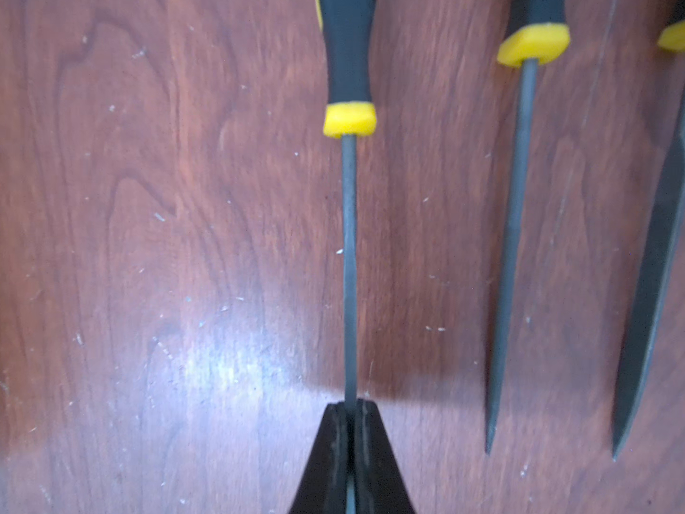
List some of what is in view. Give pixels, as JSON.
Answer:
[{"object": "round file", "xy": [348, 239]}]

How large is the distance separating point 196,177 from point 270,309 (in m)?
0.046

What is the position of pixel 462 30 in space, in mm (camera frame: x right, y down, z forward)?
(33, -58, 84)

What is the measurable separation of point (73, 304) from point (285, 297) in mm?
78

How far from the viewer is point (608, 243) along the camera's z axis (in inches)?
3.61

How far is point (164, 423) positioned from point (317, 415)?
5.9 cm

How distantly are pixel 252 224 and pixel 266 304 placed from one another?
1.00 inches

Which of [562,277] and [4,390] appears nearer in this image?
[562,277]

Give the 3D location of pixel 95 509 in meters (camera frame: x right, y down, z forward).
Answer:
(-0.100, 0.096, 0.137)

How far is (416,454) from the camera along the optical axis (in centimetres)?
11.4

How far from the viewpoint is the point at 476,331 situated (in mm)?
102

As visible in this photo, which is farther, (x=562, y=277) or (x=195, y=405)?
(x=195, y=405)

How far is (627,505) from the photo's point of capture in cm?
11.0

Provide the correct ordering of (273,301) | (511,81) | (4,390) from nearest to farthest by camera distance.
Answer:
(511,81) → (273,301) → (4,390)

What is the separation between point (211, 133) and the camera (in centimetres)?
9.8

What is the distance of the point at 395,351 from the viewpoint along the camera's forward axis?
0.348 ft

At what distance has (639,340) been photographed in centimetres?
9.4

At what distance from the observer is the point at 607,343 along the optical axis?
0.322 feet
